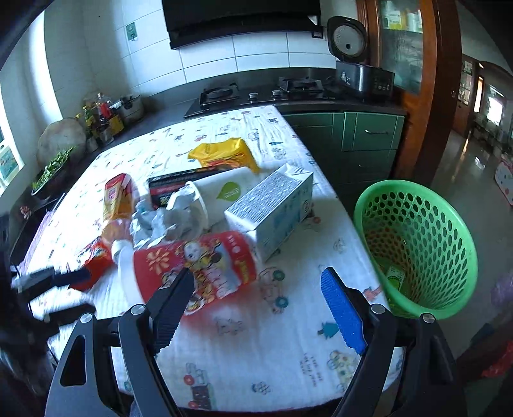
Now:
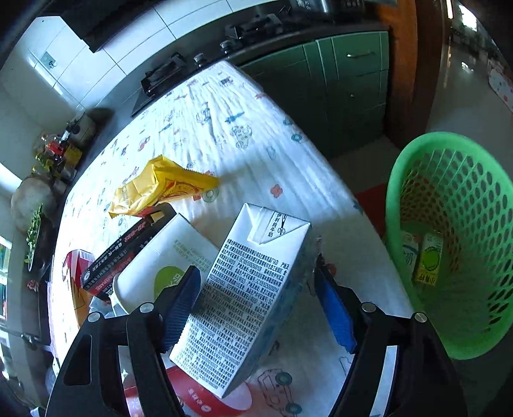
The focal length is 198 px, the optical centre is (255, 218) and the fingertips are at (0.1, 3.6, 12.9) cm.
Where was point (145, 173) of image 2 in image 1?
[226, 142]
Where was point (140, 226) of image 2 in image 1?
[210, 168]
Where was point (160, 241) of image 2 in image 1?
[231, 171]
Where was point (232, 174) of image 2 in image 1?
[269, 169]
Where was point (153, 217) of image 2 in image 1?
[218, 167]
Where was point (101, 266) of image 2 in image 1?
[173, 177]
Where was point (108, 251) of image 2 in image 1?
[181, 172]
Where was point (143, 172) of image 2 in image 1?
[225, 141]
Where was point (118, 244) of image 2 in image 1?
[191, 171]
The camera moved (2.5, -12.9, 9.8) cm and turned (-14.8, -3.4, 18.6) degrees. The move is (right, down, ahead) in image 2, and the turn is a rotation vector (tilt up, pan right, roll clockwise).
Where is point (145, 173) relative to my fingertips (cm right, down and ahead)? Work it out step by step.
Match in image 1: (226, 142)
Lens distortion: significant, but it mostly cancels in the depth
Without the rotation = (226, 142) rotated by (14.8, 3.4, -18.6) degrees = (200, 92)
Parallax in y = 92 - 173 = -81 px
Pixels from centre = 92 - 218 = -126 px
Depth = (focal length · move down - pixels from centre · move ahead) / parallax = (198 · (-12.9) - (-126) · 9.8) / (-81) = (-2554.2 - (-1234.8)) / (-81) = -1319.4 / (-81) = 16.3 cm
Right of the camera ≈ -10.4 cm
Down from the camera ≈ -4.2 cm
Offset = (right, down, depth) - fingertips = (-10.4, -4.2, 16.3) - (0.1, 3.6, 12.9) = (-10.5, -7.8, 3.4) cm
Would closing now pinch that exact spot? no
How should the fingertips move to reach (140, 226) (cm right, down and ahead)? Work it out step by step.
Match in image 1: (210, 168)
Lens distortion: significant, but it mostly cancels in the depth
Without the rotation = (210, 168) rotated by (14.8, 3.4, -18.6) degrees = (195, 128)
Parallax in y = 128 - 226 = -98 px
Pixels from centre = 128 - 218 = -90 px
Depth = (focal length · move down - pixels from centre · move ahead) / parallax = (198 · (-12.9) - (-90) · 9.8) / (-98) = (-2554.2 - (-882)) / (-98) = -1672.2 / (-98) = 17.1 cm
Right of the camera ≈ -11.4 cm
Down from the camera ≈ 0.8 cm
Offset = (right, down, depth) - fingertips = (-11.4, 0.8, 17.1) - (0.1, 3.6, 12.9) = (-11.5, -2.8, 4.2) cm
Would closing now pinch that exact spot? no
